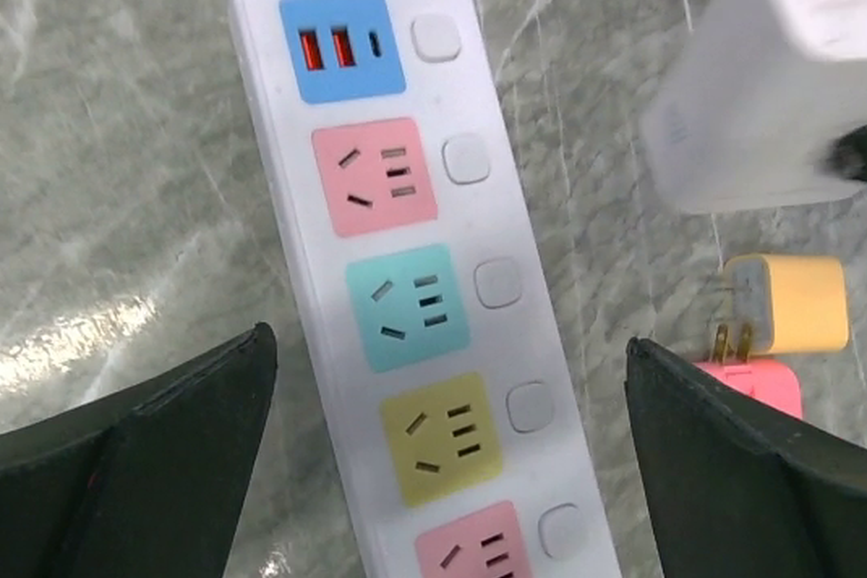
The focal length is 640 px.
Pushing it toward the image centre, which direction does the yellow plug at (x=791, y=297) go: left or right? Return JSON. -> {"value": "left"}
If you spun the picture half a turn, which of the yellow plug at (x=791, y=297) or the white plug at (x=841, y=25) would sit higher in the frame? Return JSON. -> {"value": "the yellow plug"}
